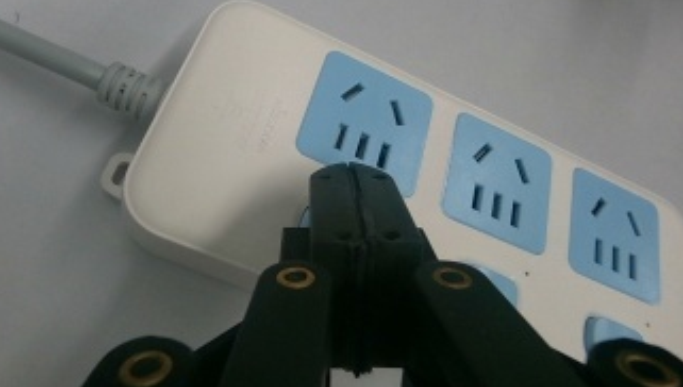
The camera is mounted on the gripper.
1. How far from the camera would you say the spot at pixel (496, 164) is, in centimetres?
13.5 centimetres from the camera.
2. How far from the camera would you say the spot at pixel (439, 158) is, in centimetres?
12.9 centimetres from the camera.
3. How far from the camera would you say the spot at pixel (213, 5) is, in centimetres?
15.2 centimetres from the camera.
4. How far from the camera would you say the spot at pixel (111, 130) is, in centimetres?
12.6 centimetres from the camera.
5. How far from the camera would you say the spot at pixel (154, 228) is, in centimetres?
9.8 centimetres from the camera.
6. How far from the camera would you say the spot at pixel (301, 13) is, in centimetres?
16.4 centimetres from the camera.
